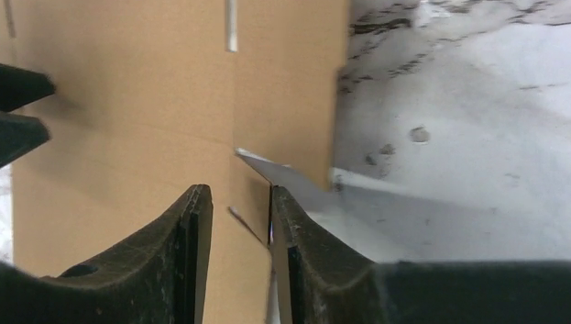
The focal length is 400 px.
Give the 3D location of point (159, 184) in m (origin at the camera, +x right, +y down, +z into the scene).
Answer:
(-0.068, 0.012, 0.210)

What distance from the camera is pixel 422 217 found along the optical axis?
0.139 meters

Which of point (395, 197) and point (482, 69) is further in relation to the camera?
point (395, 197)

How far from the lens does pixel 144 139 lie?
207mm

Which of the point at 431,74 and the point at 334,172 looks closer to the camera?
the point at 431,74

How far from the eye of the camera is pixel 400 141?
0.136 metres

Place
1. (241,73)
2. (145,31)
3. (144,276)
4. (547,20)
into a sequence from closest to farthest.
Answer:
(144,276), (547,20), (241,73), (145,31)

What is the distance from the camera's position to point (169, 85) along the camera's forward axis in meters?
0.187

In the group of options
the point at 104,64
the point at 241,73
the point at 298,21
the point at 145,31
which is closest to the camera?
the point at 298,21

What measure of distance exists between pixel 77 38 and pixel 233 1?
117 millimetres

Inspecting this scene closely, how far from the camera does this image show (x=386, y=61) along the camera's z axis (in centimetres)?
13.1

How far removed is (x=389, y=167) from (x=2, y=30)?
0.285 metres

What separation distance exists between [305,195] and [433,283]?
0.128 meters

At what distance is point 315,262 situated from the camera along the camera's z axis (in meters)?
0.078

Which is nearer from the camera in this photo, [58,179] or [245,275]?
[245,275]

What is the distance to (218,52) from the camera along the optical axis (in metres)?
0.166

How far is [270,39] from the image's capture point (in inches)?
5.95

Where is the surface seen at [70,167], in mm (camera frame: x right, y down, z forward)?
(-145, 4, 256)

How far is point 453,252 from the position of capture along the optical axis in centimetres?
13.7

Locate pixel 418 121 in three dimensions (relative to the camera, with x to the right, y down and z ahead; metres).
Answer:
(0.042, -0.013, 0.131)

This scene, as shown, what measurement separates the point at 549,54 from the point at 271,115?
0.092 metres

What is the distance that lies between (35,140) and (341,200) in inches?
6.09

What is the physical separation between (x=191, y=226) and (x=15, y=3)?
24.4 cm
